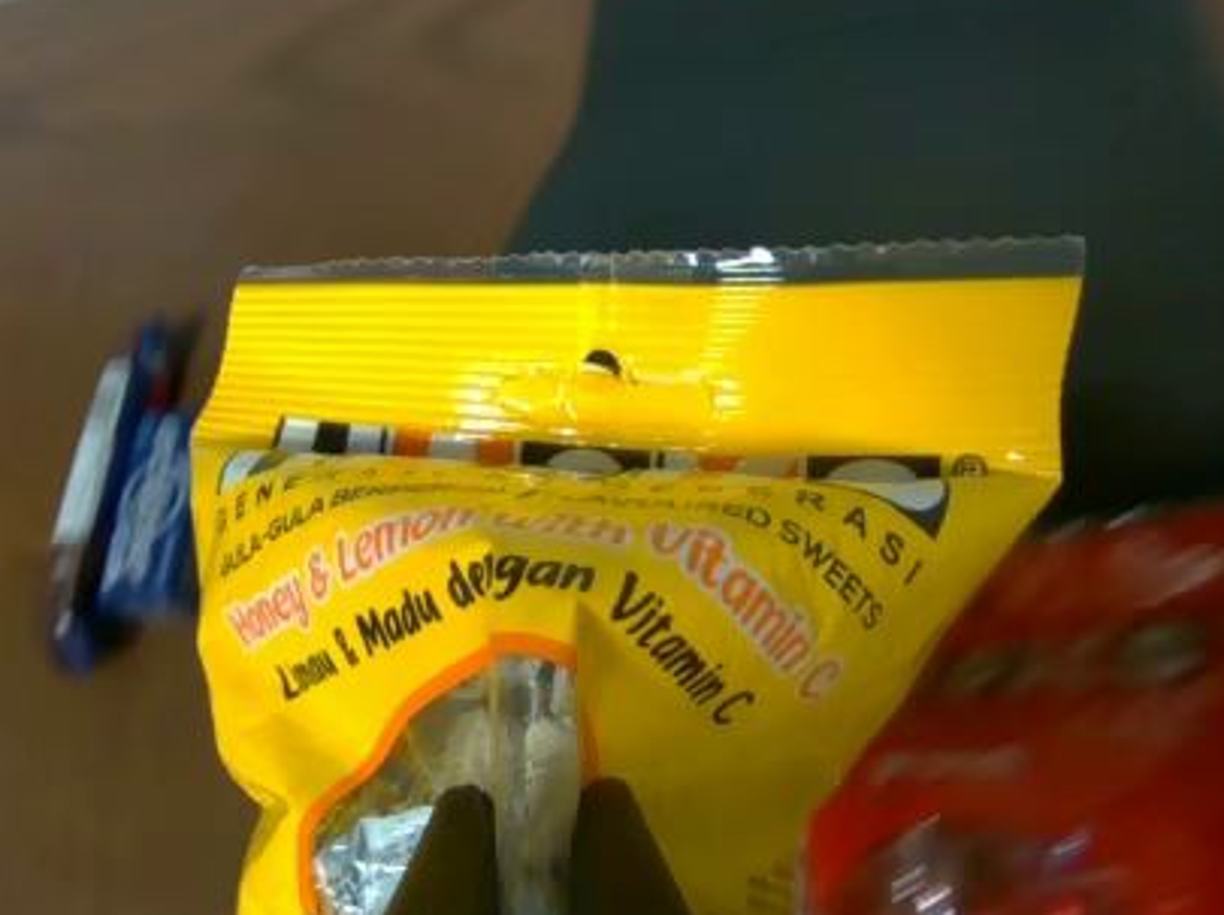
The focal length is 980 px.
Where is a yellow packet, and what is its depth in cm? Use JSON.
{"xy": [621, 493], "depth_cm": 11.3}
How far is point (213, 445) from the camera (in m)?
0.14
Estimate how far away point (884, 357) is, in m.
0.12
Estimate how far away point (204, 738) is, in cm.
35.1
